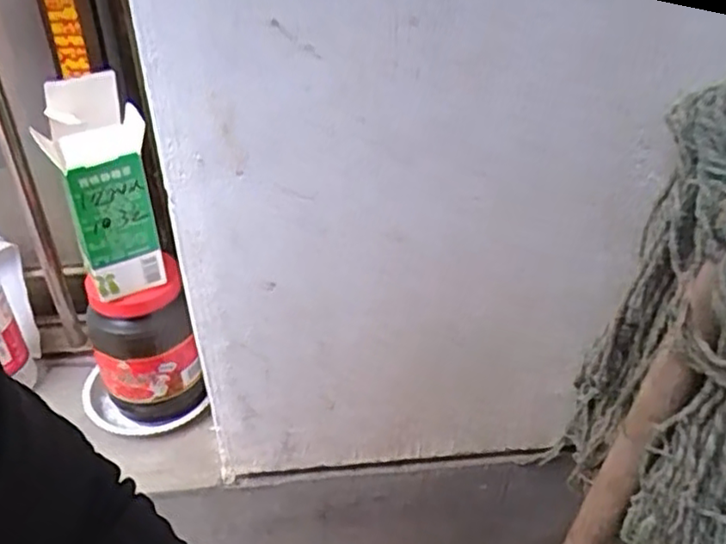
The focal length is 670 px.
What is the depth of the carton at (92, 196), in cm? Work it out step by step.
Endpoints: (68, 79), (153, 288)
True size ≈ 17.6 cm
Apparent size = √((153 - 68)² + (288 - 79)²) = 226 px
Depth = focal length · true size / apparent size = 670 · 17.6 / 226 = 52.2 cm
